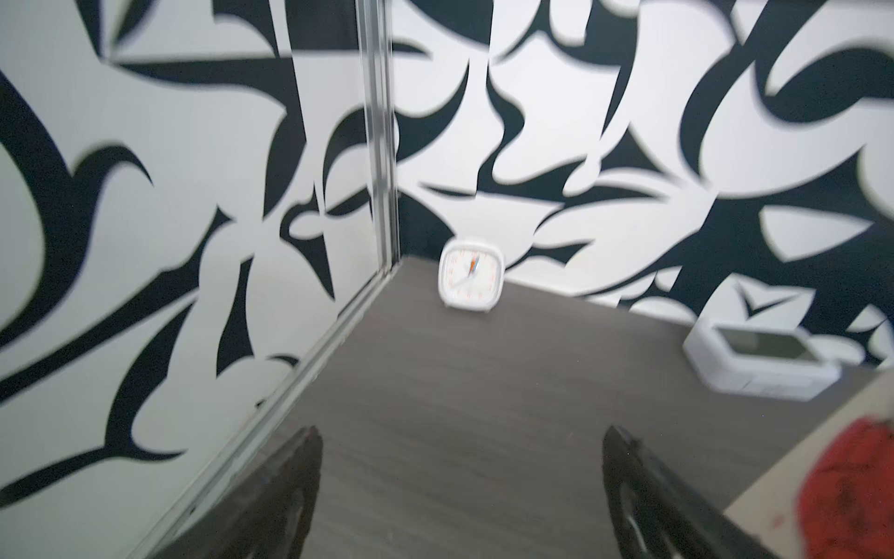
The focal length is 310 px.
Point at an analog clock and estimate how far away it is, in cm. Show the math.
Location: (473, 266)
Edges: (466, 308), (475, 240)
Apparent size = √((475 − 466)² + (308 − 240)²) = 69 px
Real size ≈ 9.3 cm
Depth = focal length × real size / apparent size = 310 × 9.3 / 69 = 41.8 cm
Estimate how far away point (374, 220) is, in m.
0.55
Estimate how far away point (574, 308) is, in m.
0.49
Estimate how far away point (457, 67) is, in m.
0.43
